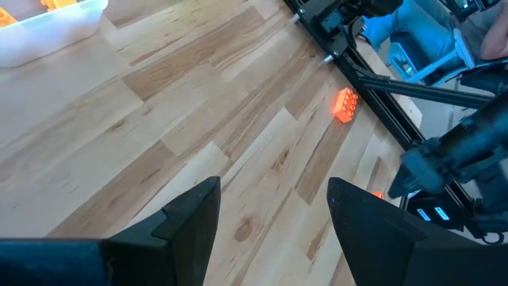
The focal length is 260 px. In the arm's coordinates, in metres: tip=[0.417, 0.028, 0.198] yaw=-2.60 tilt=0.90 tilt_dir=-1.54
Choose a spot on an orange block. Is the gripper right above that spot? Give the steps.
Orange block: pixel (346, 103)
Going straight down, the gripper lands at: (163, 229)
Gap right in the picture ≈ 0.297 m
Gap up in the picture ≈ 0.236 m
Picture right, in the arm's axes = (cos(yaw), sin(yaw)) = (cos(-2.60), sin(-2.60)) = (-0.857, -0.516)
Picture up, in the arm's axes = (-sin(yaw), cos(yaw)) = (0.516, -0.857)
Move = gap right × picture right + gap up × picture up = 0.297 × (-0.857, -0.516) + 0.236 × (0.516, -0.857) = (-0.133, -0.356) m
Target = tip + move = (0.417, 0.028) + (-0.133, -0.356) = (0.284, -0.328) m
Length of the move = √((-0.133)² + (-0.356)²) = 0.380 m
Lined up (within 0.02 m)? 0.380 ≥ 0.02, so no
